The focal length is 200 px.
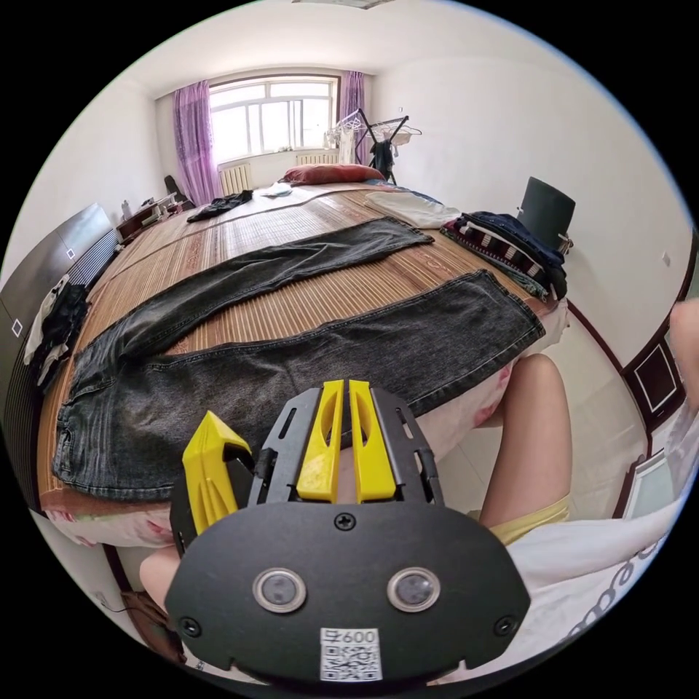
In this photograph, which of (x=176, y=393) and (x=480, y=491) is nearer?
(x=176, y=393)

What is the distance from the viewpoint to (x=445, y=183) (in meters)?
2.029

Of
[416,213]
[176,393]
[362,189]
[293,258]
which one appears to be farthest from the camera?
[362,189]

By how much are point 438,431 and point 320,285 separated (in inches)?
14.66

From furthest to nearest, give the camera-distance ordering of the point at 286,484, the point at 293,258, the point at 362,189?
1. the point at 362,189
2. the point at 293,258
3. the point at 286,484

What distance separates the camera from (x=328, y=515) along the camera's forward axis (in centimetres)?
4.4

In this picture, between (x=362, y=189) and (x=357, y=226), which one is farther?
(x=362, y=189)

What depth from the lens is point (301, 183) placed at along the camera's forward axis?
105.2cm

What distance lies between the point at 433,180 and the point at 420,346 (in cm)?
330.4

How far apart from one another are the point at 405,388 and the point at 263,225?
788 millimetres

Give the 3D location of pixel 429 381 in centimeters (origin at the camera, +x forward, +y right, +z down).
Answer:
(29.4, 11.9, 3.4)

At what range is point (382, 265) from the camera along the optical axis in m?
0.495

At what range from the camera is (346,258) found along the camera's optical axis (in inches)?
19.56

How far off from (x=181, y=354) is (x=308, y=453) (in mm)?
368

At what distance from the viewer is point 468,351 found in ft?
1.081

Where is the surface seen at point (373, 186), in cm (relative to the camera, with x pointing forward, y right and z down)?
(107.2, 15.9, -113.7)

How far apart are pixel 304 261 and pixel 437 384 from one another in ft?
1.365

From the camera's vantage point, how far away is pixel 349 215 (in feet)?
2.249

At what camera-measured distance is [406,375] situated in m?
0.299

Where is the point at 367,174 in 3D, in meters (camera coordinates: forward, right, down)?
(1.182, 0.132, -1.390)

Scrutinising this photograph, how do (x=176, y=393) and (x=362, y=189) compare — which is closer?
(x=176, y=393)

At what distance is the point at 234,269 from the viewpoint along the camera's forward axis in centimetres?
46.2

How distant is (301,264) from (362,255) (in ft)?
0.529
